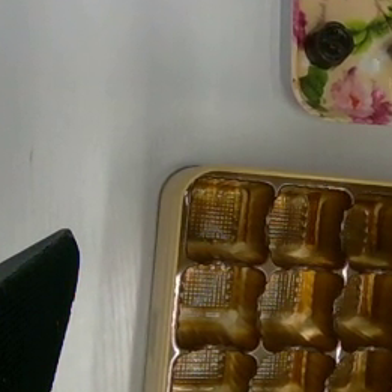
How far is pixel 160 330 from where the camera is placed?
0.296 metres

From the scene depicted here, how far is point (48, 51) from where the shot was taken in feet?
1.042

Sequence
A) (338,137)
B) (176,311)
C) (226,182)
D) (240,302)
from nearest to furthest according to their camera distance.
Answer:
(176,311), (226,182), (240,302), (338,137)

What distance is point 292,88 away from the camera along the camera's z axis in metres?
0.335

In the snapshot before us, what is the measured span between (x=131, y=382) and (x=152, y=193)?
105 mm

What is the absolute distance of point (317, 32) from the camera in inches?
13.09

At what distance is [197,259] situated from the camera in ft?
1.042

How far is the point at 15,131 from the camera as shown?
0.317m

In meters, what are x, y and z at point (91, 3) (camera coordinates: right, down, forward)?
(-0.056, -0.103, 0.320)

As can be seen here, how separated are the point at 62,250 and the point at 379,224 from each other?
217 mm

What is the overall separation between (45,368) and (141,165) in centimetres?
20.4

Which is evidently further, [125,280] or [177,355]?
[125,280]

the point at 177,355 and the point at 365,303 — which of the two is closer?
the point at 177,355

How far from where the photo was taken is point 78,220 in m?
0.325

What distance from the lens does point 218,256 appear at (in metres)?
0.320

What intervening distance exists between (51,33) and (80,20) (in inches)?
0.65

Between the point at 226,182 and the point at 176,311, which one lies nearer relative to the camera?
the point at 176,311

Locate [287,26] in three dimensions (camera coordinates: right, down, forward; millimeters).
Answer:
(54, -101, 343)

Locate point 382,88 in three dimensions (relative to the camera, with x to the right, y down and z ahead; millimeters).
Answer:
(116, -68, 355)

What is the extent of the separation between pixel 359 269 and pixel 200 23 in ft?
0.539

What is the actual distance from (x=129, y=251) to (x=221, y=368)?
0.082 meters

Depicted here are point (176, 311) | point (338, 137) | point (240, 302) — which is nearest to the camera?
point (176, 311)

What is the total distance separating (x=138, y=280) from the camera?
0.333 meters
